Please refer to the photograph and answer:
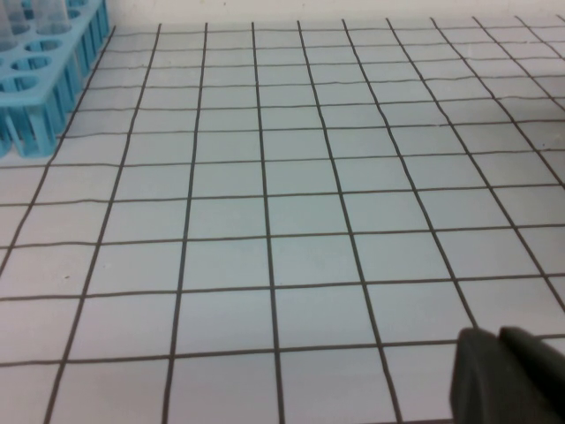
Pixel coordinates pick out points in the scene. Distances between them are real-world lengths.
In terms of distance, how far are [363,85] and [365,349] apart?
0.27m

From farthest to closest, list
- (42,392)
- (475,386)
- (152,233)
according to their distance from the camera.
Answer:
(152,233), (42,392), (475,386)

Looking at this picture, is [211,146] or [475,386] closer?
[475,386]

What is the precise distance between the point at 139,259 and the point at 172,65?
241 mm

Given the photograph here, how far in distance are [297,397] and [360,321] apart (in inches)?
2.10

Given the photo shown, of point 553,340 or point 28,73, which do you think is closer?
point 553,340

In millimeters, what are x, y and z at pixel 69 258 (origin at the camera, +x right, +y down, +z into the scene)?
(-112, 22, 293)

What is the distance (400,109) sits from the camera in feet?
1.41

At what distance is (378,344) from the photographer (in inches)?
10.13

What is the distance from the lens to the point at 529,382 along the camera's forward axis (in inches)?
3.51

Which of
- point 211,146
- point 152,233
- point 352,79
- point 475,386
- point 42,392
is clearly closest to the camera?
point 475,386

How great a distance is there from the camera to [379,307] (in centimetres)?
27.5

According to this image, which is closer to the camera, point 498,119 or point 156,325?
point 156,325

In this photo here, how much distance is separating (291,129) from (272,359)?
20.5 cm

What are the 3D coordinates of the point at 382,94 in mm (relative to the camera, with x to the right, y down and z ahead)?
(90, -105, 450)

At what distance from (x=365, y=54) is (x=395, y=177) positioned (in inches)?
7.63

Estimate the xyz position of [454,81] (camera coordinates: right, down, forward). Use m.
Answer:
(0.156, -0.120, 0.469)

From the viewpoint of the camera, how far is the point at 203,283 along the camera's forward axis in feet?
0.93

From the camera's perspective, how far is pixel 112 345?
25.1 cm

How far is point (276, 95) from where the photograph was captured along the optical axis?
0.44 metres

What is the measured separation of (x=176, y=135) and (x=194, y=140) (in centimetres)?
1.5

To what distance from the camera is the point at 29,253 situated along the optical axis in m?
0.29

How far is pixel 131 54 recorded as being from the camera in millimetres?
491
